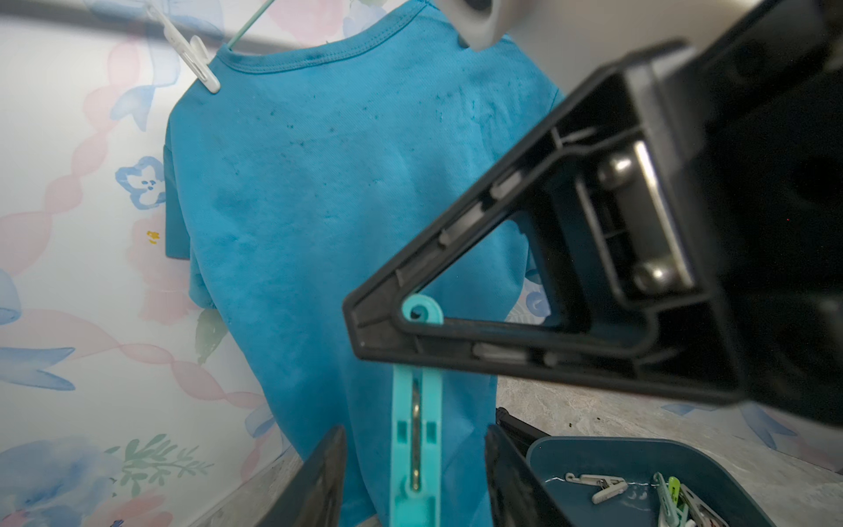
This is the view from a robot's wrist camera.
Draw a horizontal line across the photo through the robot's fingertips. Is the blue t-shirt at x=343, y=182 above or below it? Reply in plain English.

In the photo, the blue t-shirt at x=343, y=182 is above the robot's fingertips.

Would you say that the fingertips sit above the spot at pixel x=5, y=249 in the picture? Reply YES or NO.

NO.

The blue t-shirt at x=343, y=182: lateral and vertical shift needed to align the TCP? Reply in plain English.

Depth aside, aligning with the blue t-shirt at x=343, y=182 needs a move of 7.1 cm to the left and 2.8 cm up.

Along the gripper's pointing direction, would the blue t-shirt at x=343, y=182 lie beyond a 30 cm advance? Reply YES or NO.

NO

